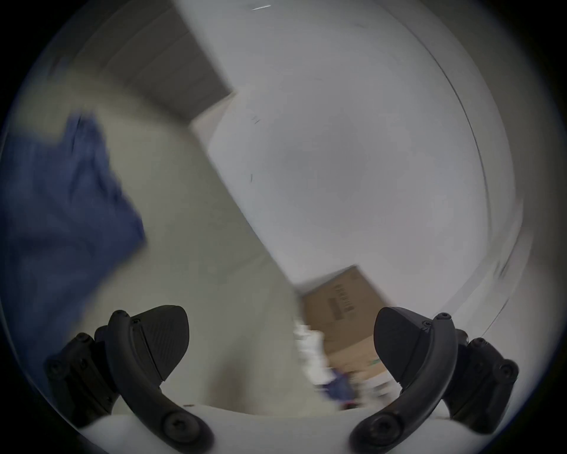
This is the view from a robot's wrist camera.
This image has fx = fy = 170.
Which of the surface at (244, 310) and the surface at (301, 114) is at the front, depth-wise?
surface at (244, 310)
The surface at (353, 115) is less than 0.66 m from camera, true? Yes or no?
No
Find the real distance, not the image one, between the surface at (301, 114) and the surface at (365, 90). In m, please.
0.564
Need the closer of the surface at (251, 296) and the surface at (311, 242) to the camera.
surface at (251, 296)
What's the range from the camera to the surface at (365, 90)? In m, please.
0.880
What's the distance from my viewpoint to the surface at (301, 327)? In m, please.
0.781
